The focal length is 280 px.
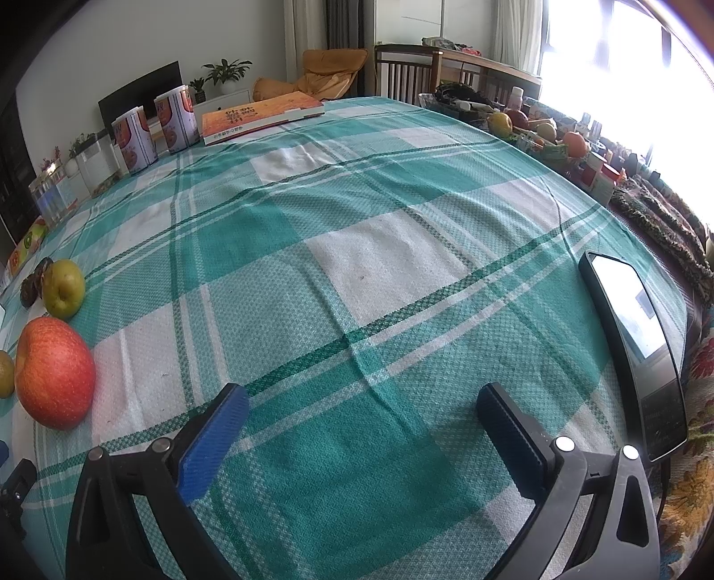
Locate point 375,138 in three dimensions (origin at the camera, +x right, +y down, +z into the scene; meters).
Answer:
(0.018, -0.208, 0.292)

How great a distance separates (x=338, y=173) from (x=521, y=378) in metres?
0.22

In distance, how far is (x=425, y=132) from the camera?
31.6 cm

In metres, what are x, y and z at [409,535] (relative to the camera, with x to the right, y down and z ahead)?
(0.018, 0.085, 0.076)

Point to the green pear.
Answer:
(63,288)

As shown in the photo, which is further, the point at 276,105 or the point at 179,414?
the point at 276,105

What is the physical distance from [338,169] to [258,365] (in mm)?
196

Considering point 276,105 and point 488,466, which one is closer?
point 488,466

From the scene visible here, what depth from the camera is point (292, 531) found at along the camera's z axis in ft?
0.25

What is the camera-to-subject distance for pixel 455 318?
5.29 inches

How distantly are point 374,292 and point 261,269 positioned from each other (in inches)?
2.76

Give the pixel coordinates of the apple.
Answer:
(53, 373)

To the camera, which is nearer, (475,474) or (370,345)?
(475,474)

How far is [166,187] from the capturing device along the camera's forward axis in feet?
0.83

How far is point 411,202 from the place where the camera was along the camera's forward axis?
0.653 feet

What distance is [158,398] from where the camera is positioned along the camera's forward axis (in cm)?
10.7

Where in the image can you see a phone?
(633, 339)

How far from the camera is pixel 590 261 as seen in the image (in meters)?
0.14

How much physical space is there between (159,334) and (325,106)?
50.6 cm

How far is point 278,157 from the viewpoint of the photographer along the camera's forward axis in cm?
25.9
